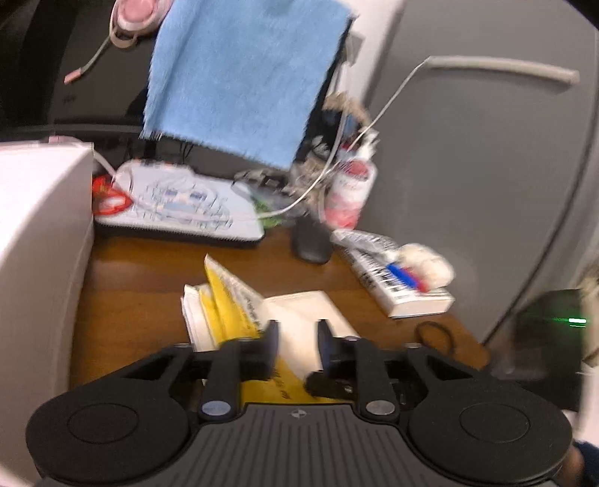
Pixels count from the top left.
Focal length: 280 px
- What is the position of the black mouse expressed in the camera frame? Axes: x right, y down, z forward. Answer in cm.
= (1.6, -3.8, 40.7)
